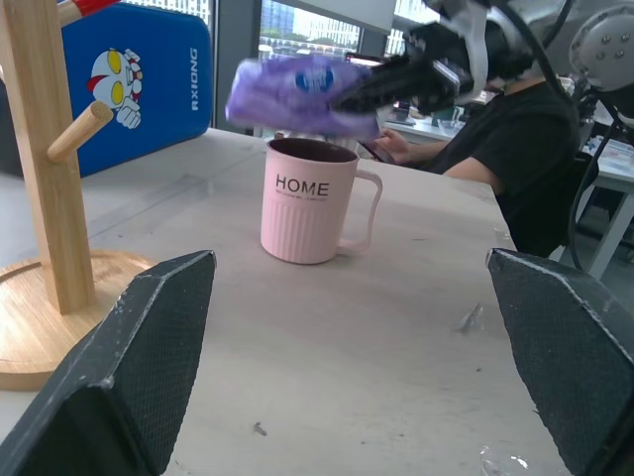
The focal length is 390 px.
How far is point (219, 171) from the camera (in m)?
0.549
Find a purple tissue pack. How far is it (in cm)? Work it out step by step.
Location: (287, 93)
Edge pixels: (301, 130), (309, 56)
Span in pixels = √((309 − 301)² + (130 − 56)²) = 74 px
Actual span ≈ 5.6 cm
Distance = focal length × actual span ÷ span in pixels = 390 × 5.6 ÷ 74 = 29.5 cm
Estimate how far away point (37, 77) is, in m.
0.176
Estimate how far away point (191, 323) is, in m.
0.083
